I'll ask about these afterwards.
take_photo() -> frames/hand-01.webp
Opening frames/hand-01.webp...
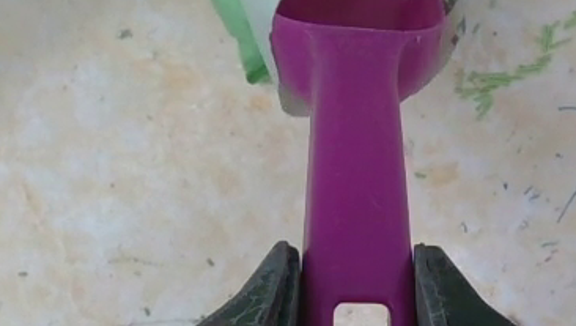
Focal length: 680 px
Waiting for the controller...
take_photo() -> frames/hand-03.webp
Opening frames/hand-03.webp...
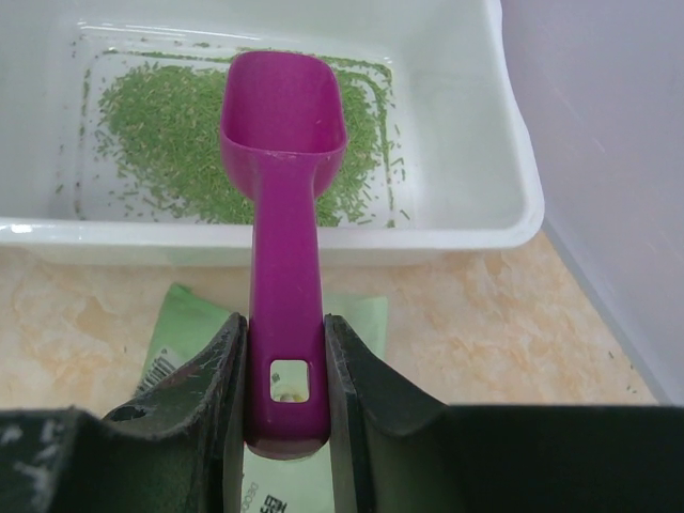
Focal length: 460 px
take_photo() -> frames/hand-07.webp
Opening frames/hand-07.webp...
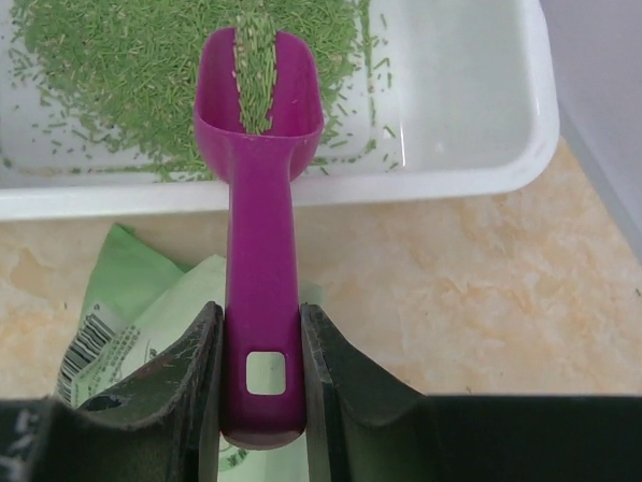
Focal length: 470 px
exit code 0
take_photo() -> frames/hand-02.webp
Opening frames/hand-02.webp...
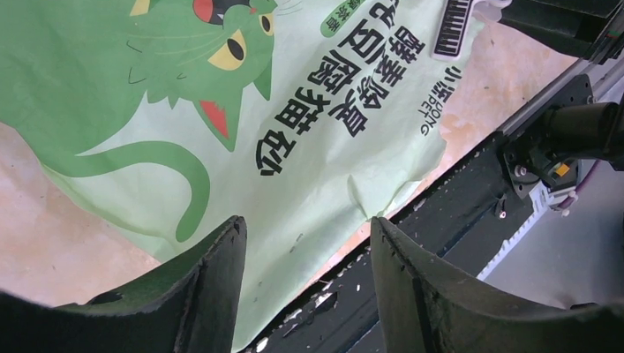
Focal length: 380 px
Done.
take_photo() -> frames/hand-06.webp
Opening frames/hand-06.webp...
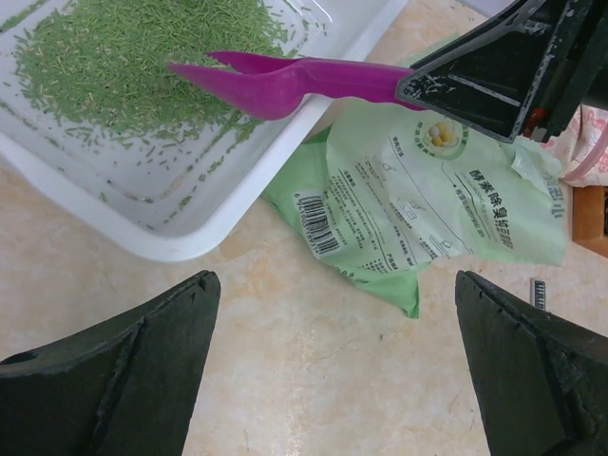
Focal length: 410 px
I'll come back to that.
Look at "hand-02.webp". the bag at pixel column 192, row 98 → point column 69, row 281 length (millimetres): 133
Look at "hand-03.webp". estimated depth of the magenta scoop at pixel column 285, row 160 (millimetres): 185
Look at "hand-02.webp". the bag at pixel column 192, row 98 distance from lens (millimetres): 206
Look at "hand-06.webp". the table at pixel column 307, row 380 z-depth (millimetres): 427
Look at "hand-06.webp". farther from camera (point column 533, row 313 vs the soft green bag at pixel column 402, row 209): soft green bag at pixel column 402, row 209
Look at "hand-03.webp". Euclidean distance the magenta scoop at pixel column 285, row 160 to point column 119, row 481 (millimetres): 156
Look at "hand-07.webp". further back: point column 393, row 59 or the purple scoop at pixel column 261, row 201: point column 393, row 59
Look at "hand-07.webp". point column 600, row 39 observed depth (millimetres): 406
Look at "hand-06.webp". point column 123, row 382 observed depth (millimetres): 86
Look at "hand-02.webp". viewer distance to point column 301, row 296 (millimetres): 305
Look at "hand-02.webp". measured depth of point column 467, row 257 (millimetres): 396
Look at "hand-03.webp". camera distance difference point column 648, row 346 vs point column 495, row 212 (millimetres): 145
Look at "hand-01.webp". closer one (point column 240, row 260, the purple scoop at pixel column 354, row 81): purple scoop at pixel column 354, row 81
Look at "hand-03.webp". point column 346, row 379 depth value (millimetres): 93
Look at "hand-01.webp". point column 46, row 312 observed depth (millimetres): 429
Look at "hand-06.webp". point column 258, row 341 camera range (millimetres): 415
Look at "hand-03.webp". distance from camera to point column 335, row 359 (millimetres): 108
